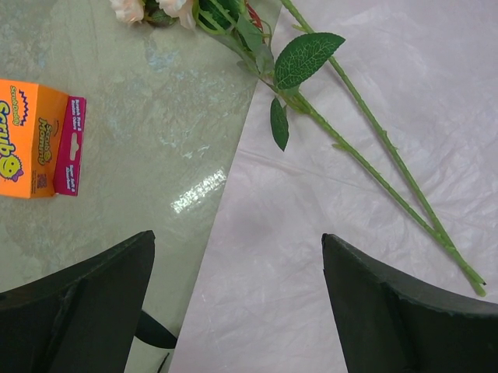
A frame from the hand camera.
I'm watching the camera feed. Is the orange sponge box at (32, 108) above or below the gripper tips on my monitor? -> above
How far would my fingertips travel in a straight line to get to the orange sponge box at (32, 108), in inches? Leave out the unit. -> 9.4
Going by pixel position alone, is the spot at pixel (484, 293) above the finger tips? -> no
